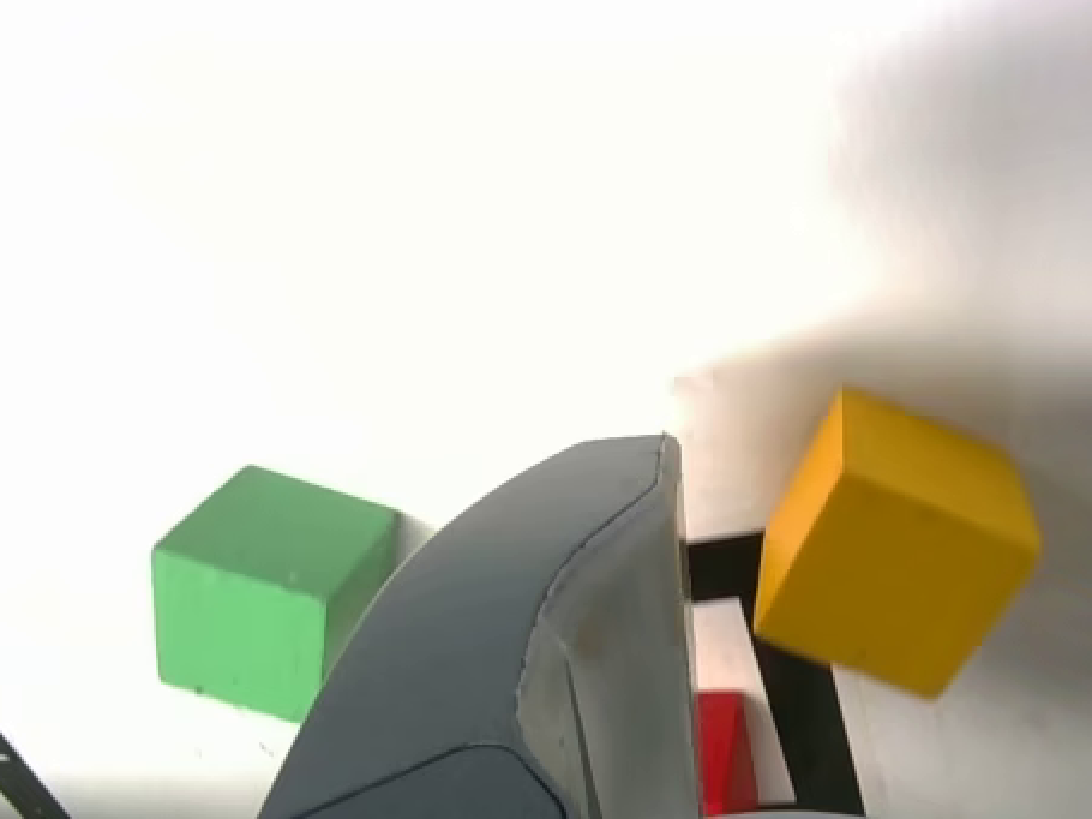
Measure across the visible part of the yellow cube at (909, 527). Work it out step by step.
Actual size ≈ 5.5 cm
Opposite edges: (849, 668), (952, 427)
Size in the image = √((952 − 849)² + (668 − 427)²) = 262 px
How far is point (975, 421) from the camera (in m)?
0.20
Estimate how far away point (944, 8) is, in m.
0.16
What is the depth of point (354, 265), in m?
0.20
